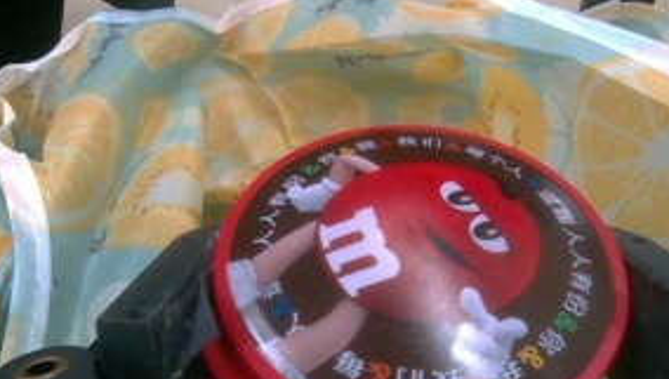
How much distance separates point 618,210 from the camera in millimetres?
123

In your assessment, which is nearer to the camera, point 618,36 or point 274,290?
point 274,290

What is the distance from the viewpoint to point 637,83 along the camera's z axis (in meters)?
0.112

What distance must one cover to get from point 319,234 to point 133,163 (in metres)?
0.091

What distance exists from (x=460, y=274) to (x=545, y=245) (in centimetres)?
1.5

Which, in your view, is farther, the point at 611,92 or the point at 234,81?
the point at 234,81

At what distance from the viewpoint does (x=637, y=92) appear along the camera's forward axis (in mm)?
111

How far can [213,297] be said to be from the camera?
7.7 cm

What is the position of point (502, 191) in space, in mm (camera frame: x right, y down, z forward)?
(28, 0, 83)

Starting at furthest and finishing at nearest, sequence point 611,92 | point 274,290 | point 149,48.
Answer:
1. point 149,48
2. point 611,92
3. point 274,290

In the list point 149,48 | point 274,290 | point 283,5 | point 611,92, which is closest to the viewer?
point 274,290

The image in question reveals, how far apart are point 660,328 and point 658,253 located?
0.044ft

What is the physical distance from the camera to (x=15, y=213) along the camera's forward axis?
0.400 feet

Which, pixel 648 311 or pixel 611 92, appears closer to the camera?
pixel 648 311

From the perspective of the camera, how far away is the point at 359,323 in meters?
0.069

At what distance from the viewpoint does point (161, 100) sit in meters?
0.179

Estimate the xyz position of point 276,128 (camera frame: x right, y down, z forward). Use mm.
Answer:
(-22, -23, 199)

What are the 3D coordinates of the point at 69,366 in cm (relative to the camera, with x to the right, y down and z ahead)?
(-3.2, 2.1, 6.2)

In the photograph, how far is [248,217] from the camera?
0.083 meters

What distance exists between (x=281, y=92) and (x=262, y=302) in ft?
0.458

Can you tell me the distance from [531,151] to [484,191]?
67 millimetres

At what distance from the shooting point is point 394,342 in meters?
0.067
